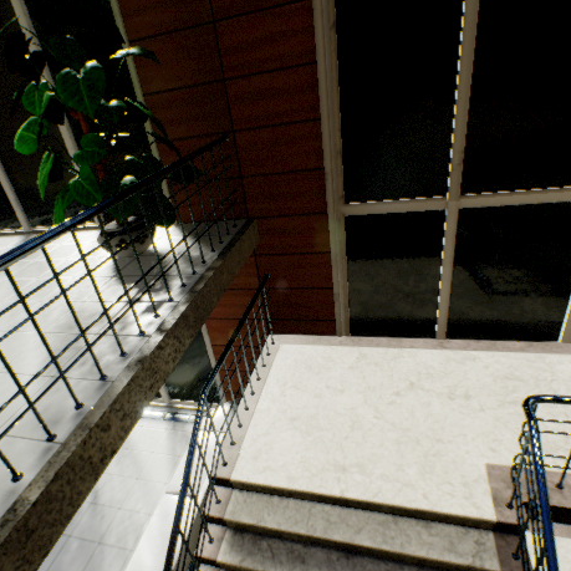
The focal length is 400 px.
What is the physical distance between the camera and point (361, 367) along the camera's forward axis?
194 inches

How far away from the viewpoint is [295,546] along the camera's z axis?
3.41 metres

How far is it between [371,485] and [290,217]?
9.92 ft

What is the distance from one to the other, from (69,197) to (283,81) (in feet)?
8.21

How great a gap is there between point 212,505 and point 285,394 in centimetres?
147

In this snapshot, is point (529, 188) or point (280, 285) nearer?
point (529, 188)

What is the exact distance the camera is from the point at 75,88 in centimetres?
320

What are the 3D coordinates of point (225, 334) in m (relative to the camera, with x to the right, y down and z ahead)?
(-0.93, 0.75, 5.97)

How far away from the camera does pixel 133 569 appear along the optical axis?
13.3ft

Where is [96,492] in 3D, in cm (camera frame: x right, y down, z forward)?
(-290, 317, 566)

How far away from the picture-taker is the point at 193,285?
3532 millimetres

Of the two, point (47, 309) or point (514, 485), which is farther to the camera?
point (47, 309)

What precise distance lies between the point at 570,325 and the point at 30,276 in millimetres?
6247

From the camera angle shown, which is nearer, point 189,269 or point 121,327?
point 121,327

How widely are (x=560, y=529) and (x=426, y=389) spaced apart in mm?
4215

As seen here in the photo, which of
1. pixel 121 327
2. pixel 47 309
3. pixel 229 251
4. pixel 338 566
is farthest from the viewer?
pixel 229 251

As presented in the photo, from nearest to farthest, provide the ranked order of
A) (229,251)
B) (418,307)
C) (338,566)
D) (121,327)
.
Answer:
(121,327) < (338,566) < (229,251) < (418,307)

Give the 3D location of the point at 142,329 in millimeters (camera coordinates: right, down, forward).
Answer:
(-1109, 341, 2970)

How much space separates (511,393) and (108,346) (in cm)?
401

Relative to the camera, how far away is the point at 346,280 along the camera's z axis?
5303 millimetres

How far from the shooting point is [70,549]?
16.1 feet

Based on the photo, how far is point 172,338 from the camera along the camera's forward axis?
117 inches

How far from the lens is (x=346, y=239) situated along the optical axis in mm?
5054
